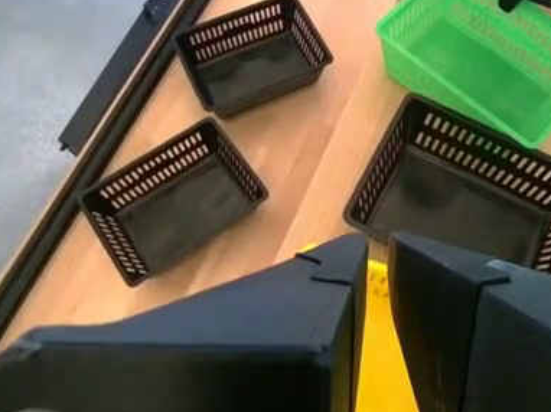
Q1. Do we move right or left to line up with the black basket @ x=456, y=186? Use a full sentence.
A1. From the hand's current position, the black basket @ x=456, y=186 is to the right.

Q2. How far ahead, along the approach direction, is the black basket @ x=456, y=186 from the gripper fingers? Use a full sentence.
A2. The forward offset of the black basket @ x=456, y=186 from the gripper's fingertips along the approach axis is 25.9 centimeters.

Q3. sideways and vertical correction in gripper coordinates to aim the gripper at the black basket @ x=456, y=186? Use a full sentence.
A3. To line the gripper up with the black basket @ x=456, y=186 in its own frame, it should move 8.8 centimeters to the right and 8.2 centimeters down.

